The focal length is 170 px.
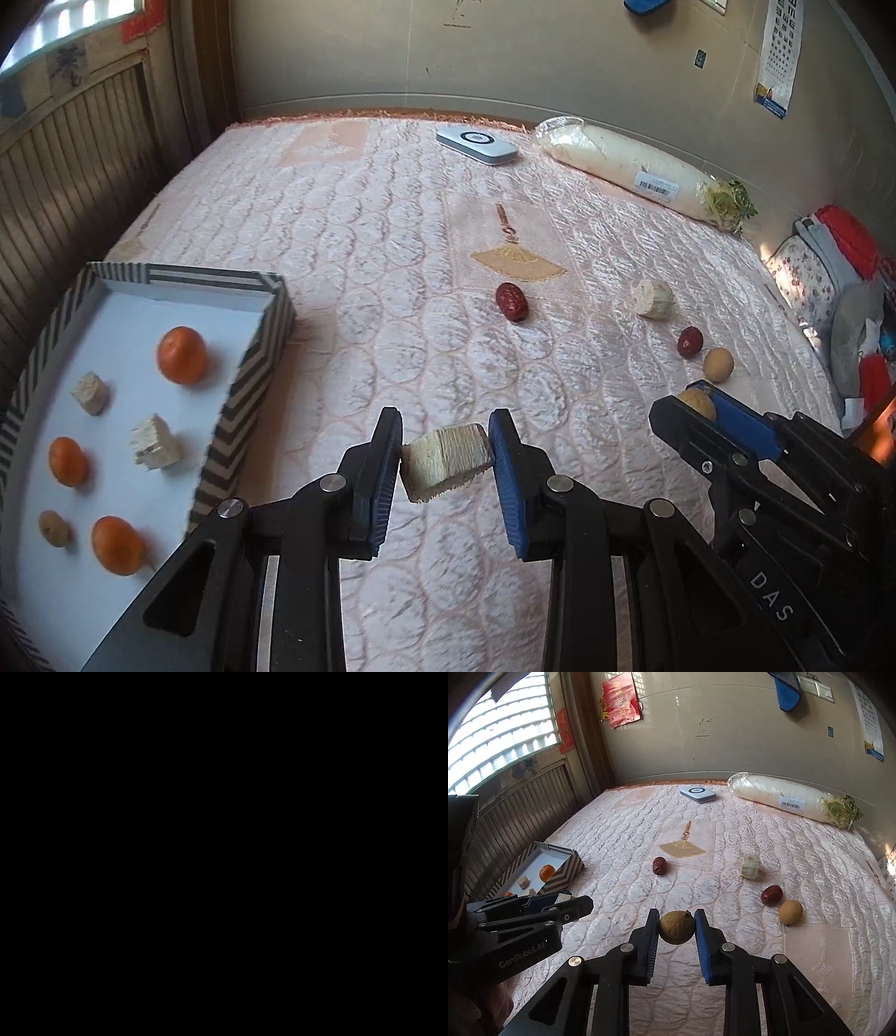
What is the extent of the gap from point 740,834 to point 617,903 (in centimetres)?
22.3

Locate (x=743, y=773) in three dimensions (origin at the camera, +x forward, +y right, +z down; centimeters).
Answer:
(33.1, 16.3, -22.5)

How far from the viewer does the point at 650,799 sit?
1.463 ft

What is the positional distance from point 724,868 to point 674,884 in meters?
0.071

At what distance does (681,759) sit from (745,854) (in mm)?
624

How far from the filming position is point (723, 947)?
0.076 meters

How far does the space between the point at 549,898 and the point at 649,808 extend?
1.045ft

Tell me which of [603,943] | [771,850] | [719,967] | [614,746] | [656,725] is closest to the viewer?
[719,967]

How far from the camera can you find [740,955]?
6.9 centimetres

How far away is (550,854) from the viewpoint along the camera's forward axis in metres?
0.325

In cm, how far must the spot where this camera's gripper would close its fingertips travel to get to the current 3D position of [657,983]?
6.9

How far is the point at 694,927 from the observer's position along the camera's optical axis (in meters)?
0.109

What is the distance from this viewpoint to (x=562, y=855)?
0.954 ft

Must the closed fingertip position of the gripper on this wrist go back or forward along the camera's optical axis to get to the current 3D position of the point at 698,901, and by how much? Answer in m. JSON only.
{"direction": "forward", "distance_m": 0.066}

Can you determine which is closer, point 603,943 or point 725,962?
point 725,962

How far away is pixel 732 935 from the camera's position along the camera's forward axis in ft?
0.522

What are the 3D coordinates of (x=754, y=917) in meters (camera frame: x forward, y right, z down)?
(0.167, 0.088, 0.051)

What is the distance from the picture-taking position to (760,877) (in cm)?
20.4

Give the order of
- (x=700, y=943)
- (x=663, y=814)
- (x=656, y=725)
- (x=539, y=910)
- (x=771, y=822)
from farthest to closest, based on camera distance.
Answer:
(x=656, y=725), (x=663, y=814), (x=771, y=822), (x=539, y=910), (x=700, y=943)

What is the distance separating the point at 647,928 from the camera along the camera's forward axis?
0.316ft

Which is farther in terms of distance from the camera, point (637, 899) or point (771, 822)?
point (771, 822)

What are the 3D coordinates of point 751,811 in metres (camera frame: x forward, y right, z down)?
(0.320, 0.162, -0.124)

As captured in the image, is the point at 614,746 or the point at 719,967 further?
the point at 614,746

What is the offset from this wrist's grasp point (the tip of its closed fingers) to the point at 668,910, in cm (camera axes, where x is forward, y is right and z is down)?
(6.4, -0.7, 0.9)

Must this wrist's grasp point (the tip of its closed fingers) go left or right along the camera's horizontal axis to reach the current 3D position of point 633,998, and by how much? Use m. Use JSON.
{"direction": "left", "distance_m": 0.038}

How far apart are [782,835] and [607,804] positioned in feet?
1.591

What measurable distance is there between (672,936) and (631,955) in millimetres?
36
